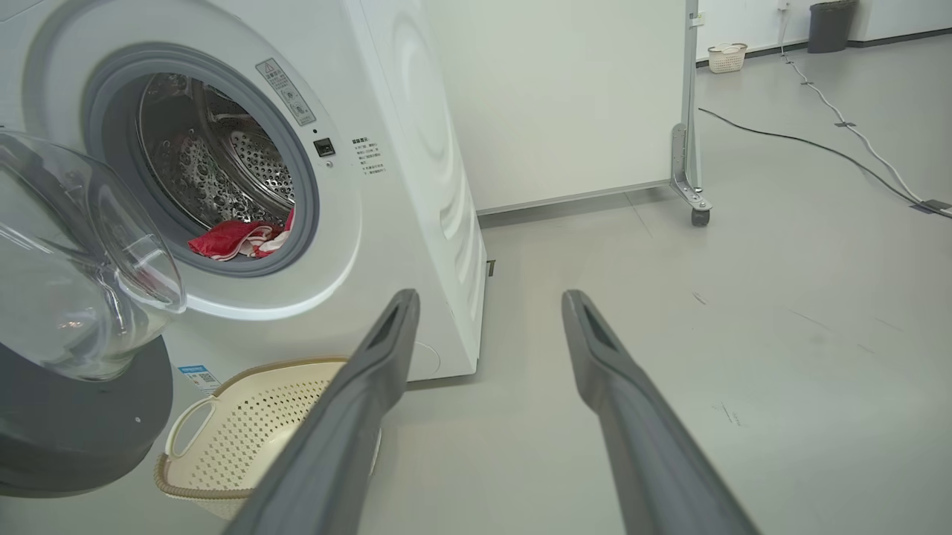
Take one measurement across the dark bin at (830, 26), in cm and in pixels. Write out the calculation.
Actual size ≈ 23.2 cm
Edges: (809, 25), (850, 27)
Apparent size = √((850 - 809)² + (27 - 25)²) = 41 px
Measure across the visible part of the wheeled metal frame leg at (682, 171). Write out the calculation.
Actual size ≈ 25.1 cm
Edges: (671, 135), (700, 226)
Apparent size = √((700 - 671)² + (226 - 135)²) = 96 px
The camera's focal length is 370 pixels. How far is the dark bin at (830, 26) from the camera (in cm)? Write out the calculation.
Distance = focal length × actual size / apparent size = 370 × 23.2 / 41 = 209.4 cm
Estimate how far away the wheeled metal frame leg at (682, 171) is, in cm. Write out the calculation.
Distance = focal length × actual size / apparent size = 370 × 25.1 / 96 = 96.7 cm
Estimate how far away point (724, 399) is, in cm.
53.3
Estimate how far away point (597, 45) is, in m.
0.836
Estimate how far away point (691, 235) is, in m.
0.898
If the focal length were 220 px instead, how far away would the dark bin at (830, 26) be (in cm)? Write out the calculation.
Distance = focal length × actual size / apparent size = 220 × 23.2 / 41 = 124.5 cm
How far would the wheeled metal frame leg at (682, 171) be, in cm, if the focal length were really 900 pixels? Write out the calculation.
Distance = focal length × actual size / apparent size = 900 × 25.1 / 96 = 235.3 cm
